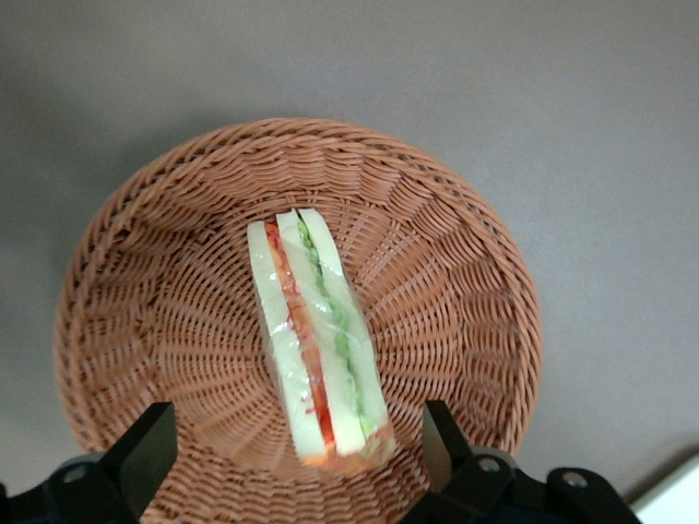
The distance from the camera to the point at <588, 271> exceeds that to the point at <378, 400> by 3.1 inches.
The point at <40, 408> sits 12.5 inches from the camera.
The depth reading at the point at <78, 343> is 9.9 inches.
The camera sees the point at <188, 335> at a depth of 11.6 inches.
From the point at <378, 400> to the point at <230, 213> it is 6.0 inches.
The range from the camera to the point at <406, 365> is 11.8 inches.
